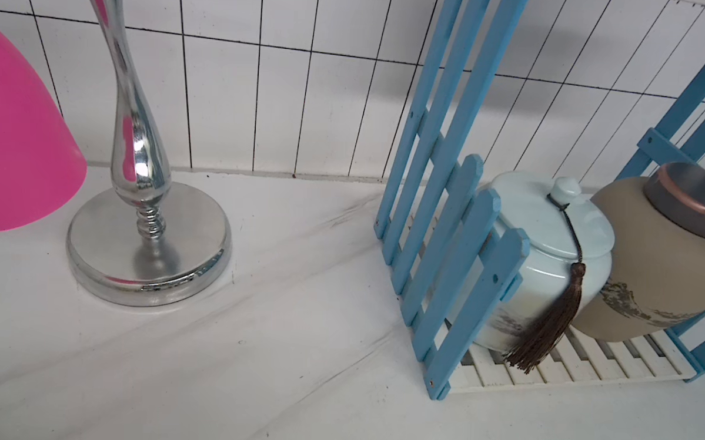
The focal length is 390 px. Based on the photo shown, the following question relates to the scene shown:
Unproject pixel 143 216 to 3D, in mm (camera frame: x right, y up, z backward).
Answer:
(-182, 2, -329)

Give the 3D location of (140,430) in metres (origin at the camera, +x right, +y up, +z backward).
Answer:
(-0.148, -0.138, -0.248)

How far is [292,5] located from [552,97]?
360mm

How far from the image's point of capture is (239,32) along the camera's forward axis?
423 millimetres

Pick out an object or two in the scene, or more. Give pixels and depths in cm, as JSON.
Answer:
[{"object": "pale blue canister", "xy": [541, 258], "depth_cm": 29.4}]

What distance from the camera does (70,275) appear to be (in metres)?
0.320

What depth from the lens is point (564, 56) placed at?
0.542 metres

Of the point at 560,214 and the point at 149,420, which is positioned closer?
the point at 149,420

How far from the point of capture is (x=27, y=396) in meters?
0.242

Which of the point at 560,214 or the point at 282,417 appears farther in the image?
the point at 560,214

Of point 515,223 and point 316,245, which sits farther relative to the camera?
point 316,245

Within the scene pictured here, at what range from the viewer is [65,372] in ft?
0.855

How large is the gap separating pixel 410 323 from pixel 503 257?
151 mm

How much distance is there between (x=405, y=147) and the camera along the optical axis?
39.1 centimetres

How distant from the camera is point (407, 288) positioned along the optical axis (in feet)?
1.303

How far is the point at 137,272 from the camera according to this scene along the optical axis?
31.6 centimetres

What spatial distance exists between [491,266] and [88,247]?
1.056 ft
